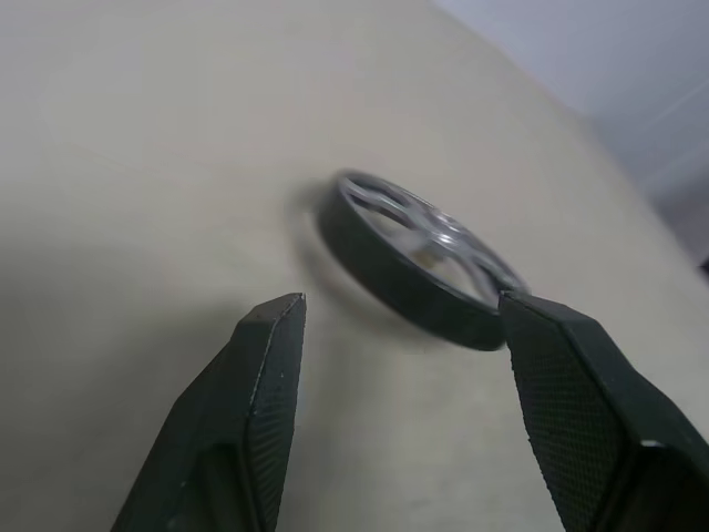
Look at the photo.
If I'm looking through this camera, how far away is pixel <275, 198>? Roughly is fine. 16 centimetres
Depth estimate for pixel <548, 452>, please. Roughly is fine. 8 centimetres
Is pixel <582, 376> nearer to the point the photo was taken from than pixel <429, 471>? yes
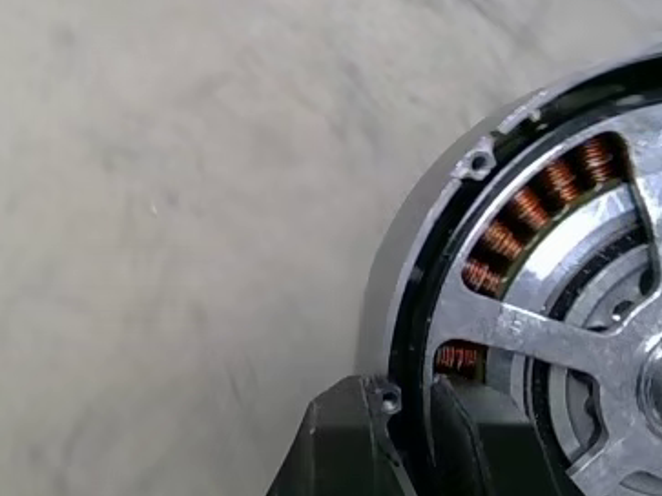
If I'm looking through this camera, how far away is the motor housing at pixel <537, 205>? Roughly is fine. 11 centimetres
Depth estimate for pixel <259, 81>, please. Roughly is fine. 13 centimetres
Is pixel <628, 250> nearer to the point the photo was taken from than pixel <362, 433>? no
